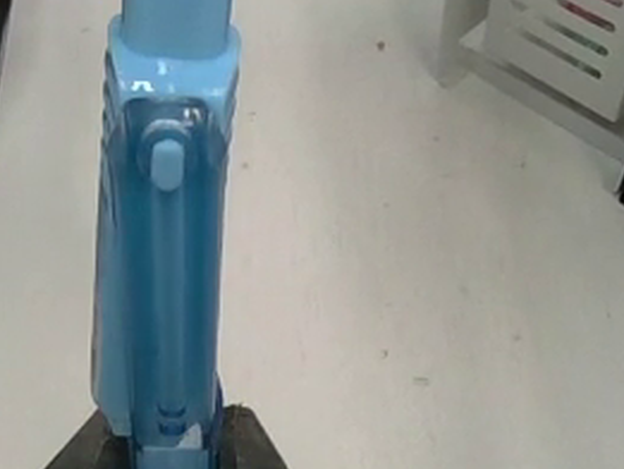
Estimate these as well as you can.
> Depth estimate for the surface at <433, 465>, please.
around 37 cm
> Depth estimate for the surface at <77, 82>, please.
around 51 cm
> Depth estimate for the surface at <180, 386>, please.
around 11 cm
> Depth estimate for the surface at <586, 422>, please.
around 37 cm
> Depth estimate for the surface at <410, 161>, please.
around 46 cm
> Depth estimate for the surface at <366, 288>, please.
around 42 cm
